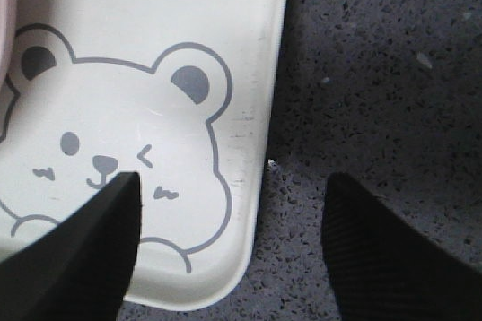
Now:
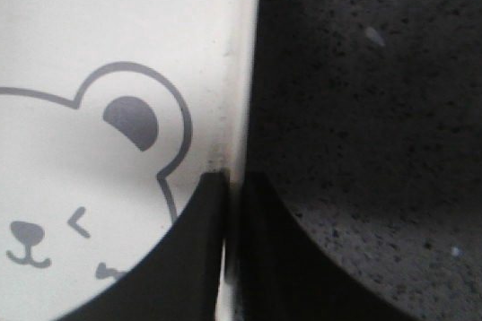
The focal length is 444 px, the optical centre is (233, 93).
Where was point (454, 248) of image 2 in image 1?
out of view
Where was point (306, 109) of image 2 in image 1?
[366, 119]
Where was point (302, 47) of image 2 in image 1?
[365, 68]
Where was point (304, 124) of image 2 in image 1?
[364, 131]
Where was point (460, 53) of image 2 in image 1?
out of view
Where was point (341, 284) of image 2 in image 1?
on the gripper
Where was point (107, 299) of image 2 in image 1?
on the gripper
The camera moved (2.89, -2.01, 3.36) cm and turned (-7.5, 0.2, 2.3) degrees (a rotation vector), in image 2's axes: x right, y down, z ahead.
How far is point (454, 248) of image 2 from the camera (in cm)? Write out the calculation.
In image 1: out of view, so can't triangulate
Depth ≈ 14.8 cm
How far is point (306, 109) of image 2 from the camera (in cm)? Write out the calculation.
In image 1: (366, 119)
Lens distortion: small
Without the rotation = (366, 119) rotated by (7.5, -0.2, -2.3) degrees = (364, 55)
Disparity in x = 364 − 306 = 58 px
Pixels from centre = 364 − 233 = 131 px
Depth = (focal length × move right − pixels from centre × move ahead) ÷ disparity = (444 × 2.89 − 131 × 3.36) ÷ 58 = (1283.16 − 440.16) ÷ 58 = 843 ÷ 58 = 14.5 cm
